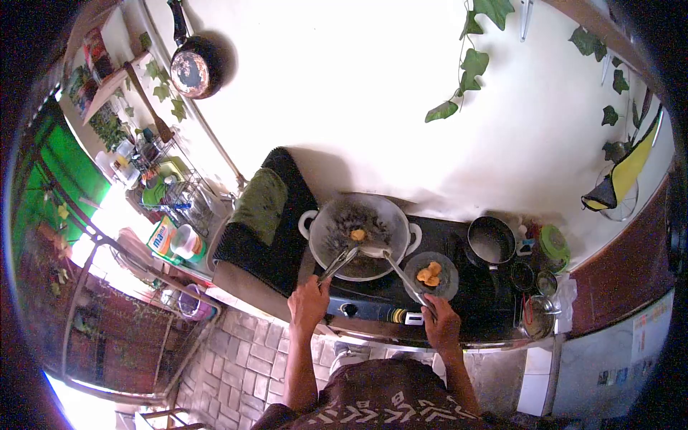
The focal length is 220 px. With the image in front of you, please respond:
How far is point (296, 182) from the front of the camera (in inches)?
28.10

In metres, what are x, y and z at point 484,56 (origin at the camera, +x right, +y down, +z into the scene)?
(0.215, -0.258, 0.219)

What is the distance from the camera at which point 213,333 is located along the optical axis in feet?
4.763

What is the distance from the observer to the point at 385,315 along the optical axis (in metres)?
0.662

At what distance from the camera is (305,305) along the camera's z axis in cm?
44.6

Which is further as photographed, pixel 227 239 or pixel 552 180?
pixel 552 180

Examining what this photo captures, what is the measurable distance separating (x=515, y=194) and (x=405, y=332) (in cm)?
64.5

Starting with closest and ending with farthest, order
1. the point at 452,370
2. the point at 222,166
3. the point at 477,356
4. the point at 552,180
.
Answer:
the point at 452,370 < the point at 552,180 < the point at 222,166 < the point at 477,356

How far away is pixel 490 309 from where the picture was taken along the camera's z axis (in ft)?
2.108

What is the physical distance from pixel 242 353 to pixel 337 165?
5.190ft

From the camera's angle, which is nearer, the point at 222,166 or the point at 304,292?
the point at 304,292

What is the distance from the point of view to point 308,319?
428 mm

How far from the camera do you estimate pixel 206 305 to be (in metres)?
1.402

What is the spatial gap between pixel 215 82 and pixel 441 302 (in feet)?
2.597

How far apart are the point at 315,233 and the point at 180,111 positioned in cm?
67.8

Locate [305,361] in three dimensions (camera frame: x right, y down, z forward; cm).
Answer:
(-9.0, 30.0, 39.7)

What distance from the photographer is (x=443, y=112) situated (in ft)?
1.217

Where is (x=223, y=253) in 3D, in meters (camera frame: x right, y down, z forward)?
(-0.298, 0.077, 0.467)

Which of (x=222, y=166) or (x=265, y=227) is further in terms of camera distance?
(x=222, y=166)

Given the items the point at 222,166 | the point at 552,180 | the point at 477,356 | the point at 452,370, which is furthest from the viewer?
the point at 477,356

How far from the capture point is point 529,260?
600 mm

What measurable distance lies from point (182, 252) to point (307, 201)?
0.674 m

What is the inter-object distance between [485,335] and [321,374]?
104.8 centimetres
